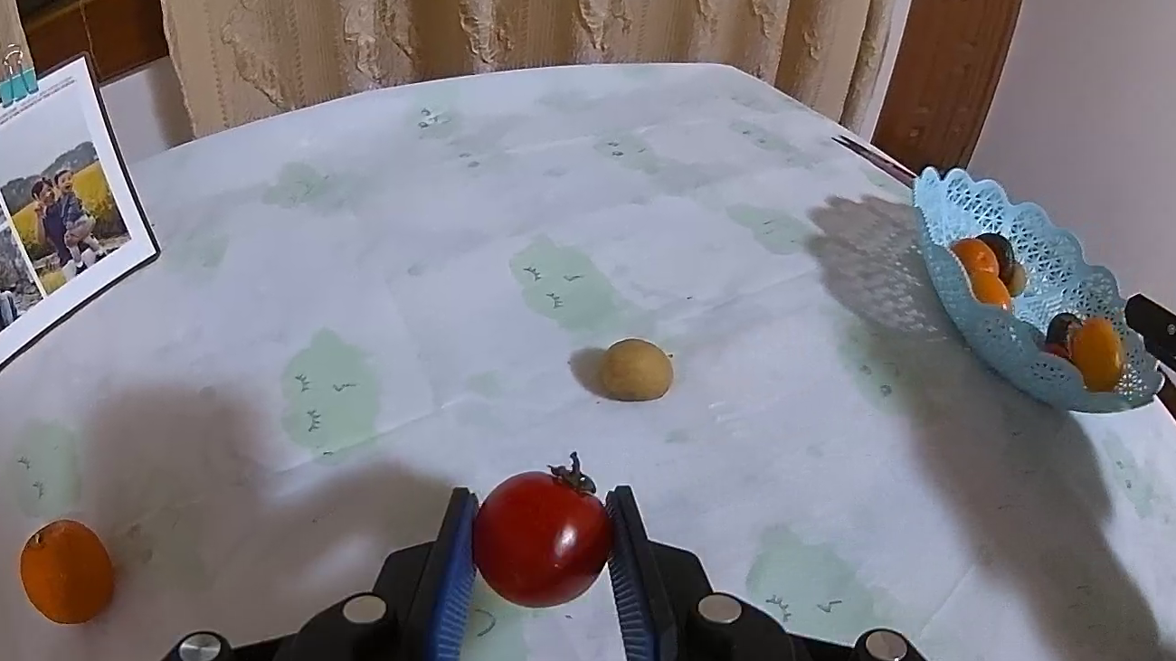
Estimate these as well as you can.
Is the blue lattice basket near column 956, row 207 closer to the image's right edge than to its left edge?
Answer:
Yes
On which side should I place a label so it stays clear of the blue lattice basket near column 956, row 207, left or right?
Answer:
Left
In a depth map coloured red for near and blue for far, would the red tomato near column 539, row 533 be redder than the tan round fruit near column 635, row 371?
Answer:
Yes
